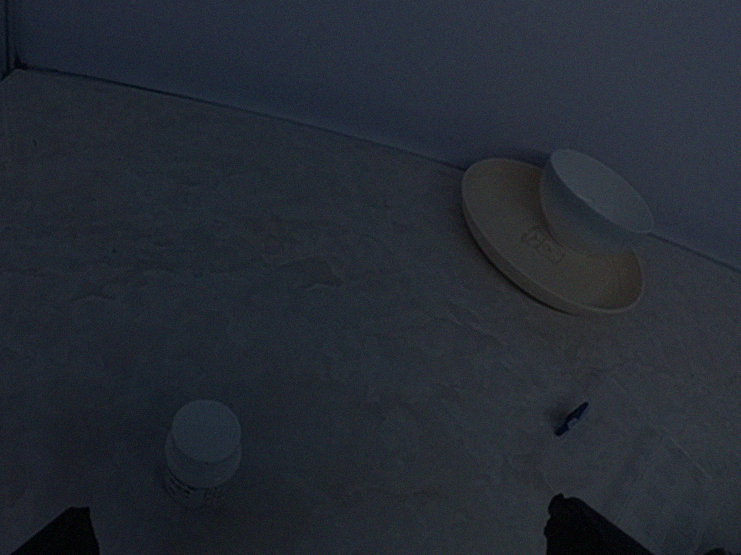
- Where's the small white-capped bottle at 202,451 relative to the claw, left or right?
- left
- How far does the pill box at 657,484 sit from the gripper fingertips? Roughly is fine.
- 34 centimeters
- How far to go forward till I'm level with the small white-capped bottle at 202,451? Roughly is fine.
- 8 centimeters
